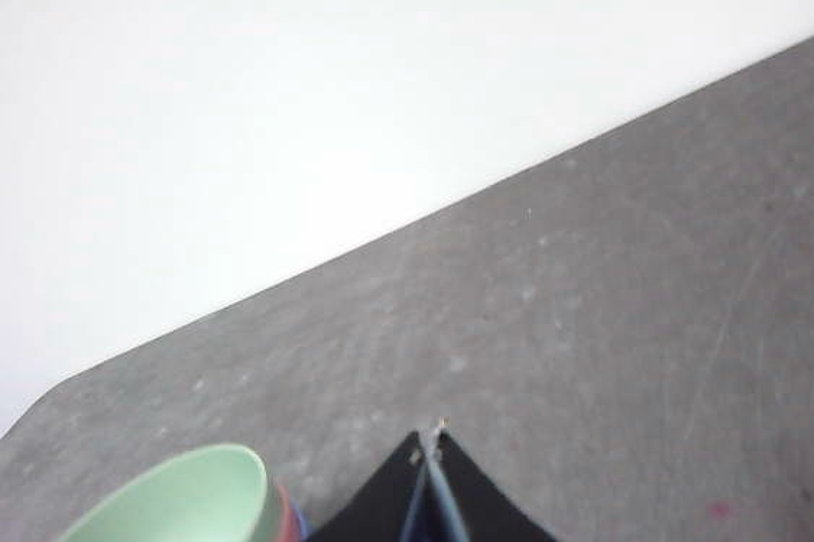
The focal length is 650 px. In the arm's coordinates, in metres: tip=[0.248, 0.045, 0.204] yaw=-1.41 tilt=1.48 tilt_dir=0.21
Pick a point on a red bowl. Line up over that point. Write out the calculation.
Red bowl: at (282, 529)
Spot straight below the gripper: below the image
Error right in the image: about -0.126 m
Error up in the image: about 0.126 m
Image right, in the arm's axes = (cos(yaw), sin(yaw)) = (cos(-1.41), sin(-1.41)) = (0.160, -0.987)
Image up, in the arm's axes = (-sin(yaw), cos(yaw)) = (0.987, 0.160)
Move = error right * image right + error up * image up = -0.126 * (0.160, -0.987) + 0.126 * (0.987, 0.160) = (0.104, 0.145) m
Goal = tip + move = (0.248, 0.045) + (0.104, 0.145) = (0.352, 0.190) m
Length of the move = sqrt(0.104^2 + 0.145^2) = 0.178 m
Lined up already (within 0.02 m)? 0.178 >= 0.02, so no
